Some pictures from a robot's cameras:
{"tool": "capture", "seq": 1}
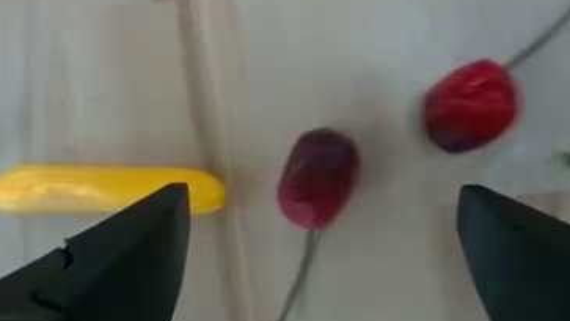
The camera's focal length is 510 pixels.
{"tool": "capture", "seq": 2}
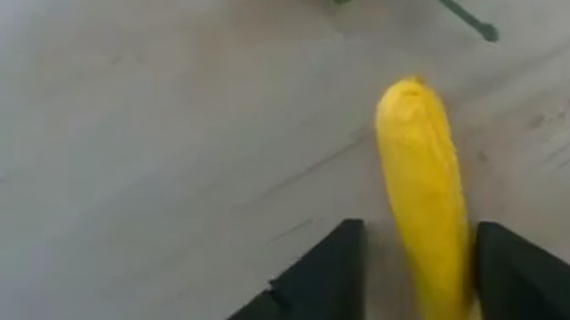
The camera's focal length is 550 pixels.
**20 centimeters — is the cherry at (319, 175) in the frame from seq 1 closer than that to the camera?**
Yes.

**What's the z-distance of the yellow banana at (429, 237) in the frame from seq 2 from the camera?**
Around 9.6 centimeters.

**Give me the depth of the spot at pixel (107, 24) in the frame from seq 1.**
It's 14.1 centimeters away.

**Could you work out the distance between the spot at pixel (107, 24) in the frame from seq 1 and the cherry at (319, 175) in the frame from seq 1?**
Around 7.4 centimeters.

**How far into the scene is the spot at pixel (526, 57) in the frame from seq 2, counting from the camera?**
About 10.0 centimeters from the camera.

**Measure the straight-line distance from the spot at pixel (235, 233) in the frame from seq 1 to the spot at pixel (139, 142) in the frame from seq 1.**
approx 3.7 centimeters

